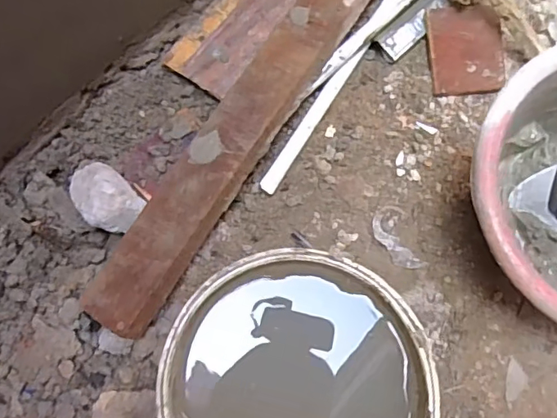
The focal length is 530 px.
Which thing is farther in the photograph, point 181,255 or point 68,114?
point 68,114

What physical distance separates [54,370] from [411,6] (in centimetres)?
53.1

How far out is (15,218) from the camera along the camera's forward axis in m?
0.54

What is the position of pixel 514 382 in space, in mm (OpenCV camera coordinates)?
(231, 168, 521)

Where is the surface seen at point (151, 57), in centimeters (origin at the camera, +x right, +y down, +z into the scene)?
(-14.3, -17.1, 59.8)

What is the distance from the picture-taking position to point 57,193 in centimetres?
54.6

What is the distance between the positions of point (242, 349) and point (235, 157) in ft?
1.64

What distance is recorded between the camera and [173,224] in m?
0.51

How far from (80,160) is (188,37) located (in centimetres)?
17.9

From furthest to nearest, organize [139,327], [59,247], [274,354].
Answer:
[274,354], [59,247], [139,327]

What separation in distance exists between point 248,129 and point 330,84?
0.411 feet

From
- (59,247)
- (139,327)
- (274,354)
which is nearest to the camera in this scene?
(139,327)

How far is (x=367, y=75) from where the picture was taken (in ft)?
1.95

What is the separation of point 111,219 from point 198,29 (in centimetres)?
23.4

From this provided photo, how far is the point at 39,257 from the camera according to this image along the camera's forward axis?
0.54 metres

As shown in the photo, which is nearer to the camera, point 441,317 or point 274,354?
point 441,317

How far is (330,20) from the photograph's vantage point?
1.782ft

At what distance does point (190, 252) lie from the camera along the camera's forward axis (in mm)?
517

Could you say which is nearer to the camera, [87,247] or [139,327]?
[139,327]

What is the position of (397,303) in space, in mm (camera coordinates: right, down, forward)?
(82, 64, 365)

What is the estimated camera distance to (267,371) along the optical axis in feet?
2.99

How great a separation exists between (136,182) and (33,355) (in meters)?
0.20

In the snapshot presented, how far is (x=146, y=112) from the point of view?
0.60m
